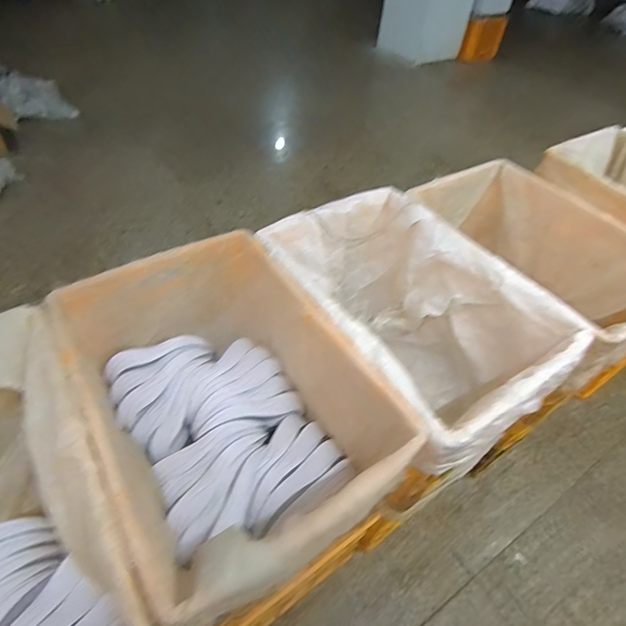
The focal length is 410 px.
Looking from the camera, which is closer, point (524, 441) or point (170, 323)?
point (170, 323)

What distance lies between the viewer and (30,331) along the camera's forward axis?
2.506 ft

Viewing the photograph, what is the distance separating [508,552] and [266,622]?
2.548 ft

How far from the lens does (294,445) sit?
0.973 meters

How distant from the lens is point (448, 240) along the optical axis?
104.5 cm

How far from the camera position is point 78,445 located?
2.049 ft

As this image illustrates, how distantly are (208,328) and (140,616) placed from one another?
28.11 inches

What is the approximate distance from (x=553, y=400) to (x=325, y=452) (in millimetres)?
637

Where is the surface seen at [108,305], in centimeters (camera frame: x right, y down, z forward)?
(-46.9, -1.8, 93.1)

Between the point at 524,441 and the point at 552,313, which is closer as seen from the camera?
the point at 552,313

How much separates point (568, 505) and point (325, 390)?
3.616 feet

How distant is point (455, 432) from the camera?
0.686m

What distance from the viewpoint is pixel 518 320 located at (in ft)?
3.133

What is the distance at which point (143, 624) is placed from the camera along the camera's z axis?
49.4cm

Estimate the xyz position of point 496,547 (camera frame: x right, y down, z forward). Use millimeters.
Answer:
(584, 747, 1302)

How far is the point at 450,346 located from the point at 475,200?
57.4 centimetres

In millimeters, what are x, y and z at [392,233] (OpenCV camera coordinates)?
(238, -240, 1218)

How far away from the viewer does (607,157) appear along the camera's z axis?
1.639 m

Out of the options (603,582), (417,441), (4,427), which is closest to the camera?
(417,441)

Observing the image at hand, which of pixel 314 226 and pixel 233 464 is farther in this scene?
pixel 314 226

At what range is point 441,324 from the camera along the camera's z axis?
115.3 cm

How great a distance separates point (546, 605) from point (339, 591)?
2.057ft

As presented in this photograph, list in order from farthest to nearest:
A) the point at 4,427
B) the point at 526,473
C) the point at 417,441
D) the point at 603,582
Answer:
the point at 526,473
the point at 603,582
the point at 4,427
the point at 417,441
